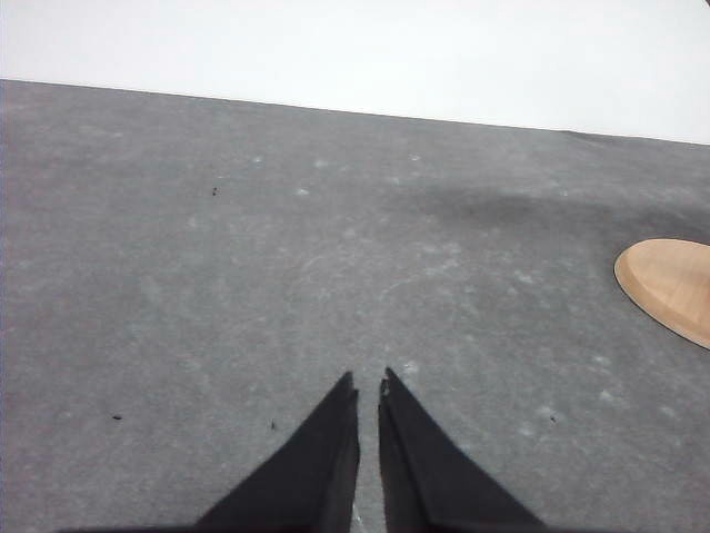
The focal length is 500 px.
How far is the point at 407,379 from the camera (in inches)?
11.18

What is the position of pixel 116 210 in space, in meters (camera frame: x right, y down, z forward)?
(-0.188, -0.044, 0.405)

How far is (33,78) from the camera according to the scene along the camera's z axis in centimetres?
65.6

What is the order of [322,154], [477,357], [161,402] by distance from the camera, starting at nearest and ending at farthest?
1. [161,402]
2. [477,357]
3. [322,154]

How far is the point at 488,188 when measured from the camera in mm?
529

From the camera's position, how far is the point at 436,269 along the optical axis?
38.6 centimetres

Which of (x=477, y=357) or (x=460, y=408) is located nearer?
(x=460, y=408)

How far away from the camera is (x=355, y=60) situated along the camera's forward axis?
2.196 ft

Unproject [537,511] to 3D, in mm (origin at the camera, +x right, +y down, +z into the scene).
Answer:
(81, 109, 225)

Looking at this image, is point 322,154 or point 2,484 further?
point 322,154

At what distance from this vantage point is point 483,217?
47.2cm

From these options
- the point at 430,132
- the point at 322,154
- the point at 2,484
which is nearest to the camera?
the point at 2,484

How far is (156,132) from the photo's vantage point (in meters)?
0.553

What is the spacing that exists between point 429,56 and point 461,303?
443 millimetres

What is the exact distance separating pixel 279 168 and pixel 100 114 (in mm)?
232

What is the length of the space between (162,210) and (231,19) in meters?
0.344

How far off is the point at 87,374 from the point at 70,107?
1.464 ft

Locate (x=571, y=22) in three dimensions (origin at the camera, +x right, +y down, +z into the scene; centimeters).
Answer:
(28.4, -32.0, 65.8)

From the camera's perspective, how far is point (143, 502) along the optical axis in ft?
0.691

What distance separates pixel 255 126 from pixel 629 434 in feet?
1.655

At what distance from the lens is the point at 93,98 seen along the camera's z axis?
0.624 meters

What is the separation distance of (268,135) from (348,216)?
0.205 metres
